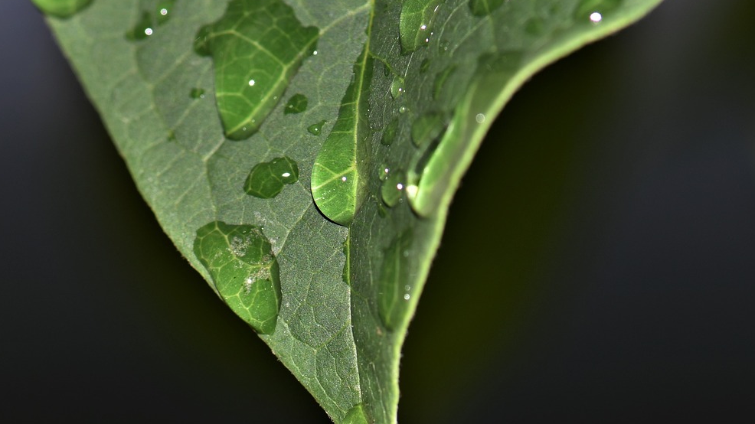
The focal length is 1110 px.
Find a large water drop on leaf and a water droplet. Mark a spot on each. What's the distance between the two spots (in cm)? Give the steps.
Large water drop on leaf: pixel (343, 150), depth ≈ 6.8 cm
Water droplet: pixel (242, 272), depth ≈ 6.9 cm
Gap across the image ≈ 1.0 cm
Depth gap = 6.9 − 6.8 = 0.1 cm
Total distance = √(gap across the image² + depth gap²) = √(1.0² + 0.1²) = 1.0 cm
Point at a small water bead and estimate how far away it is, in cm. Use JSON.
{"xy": [270, 177], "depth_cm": 6.6}
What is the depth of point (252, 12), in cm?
6.7
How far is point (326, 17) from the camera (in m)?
0.069
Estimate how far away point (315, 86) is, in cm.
6.8
